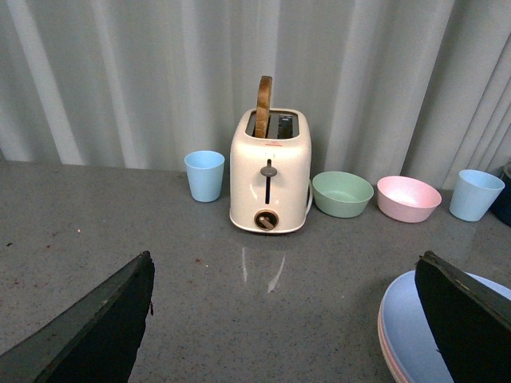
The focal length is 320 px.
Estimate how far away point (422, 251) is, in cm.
54.3
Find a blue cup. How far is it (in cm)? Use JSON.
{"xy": [204, 181], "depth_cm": 62.0}
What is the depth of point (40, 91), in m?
0.68
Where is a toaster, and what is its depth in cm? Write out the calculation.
Position in the image: (270, 165)
Edge pixels: (230, 171), (309, 171)
Apparent size = 309 - 230 = 79 px
Physical size ~ 12.5 cm
Distance = focal length * physical size / apparent size = 320 * 12.5 / 79 = 50.6 cm
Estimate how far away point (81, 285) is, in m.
0.46
